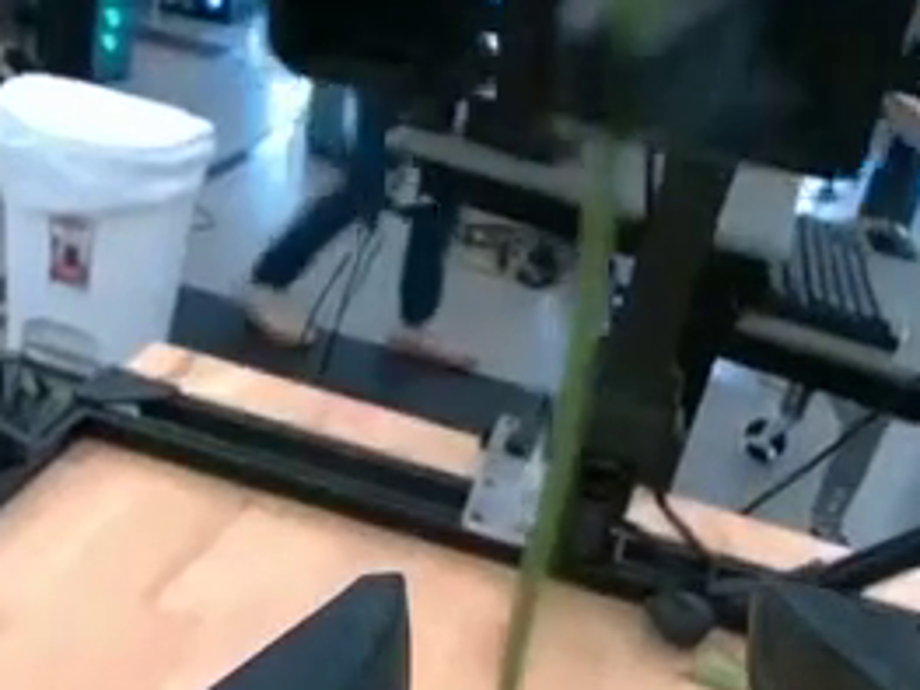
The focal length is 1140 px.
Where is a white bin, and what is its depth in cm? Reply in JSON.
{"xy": [99, 155], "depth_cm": 246.3}
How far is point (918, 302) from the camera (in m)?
1.463
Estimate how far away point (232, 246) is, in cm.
365.0
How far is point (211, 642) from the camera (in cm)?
65.9
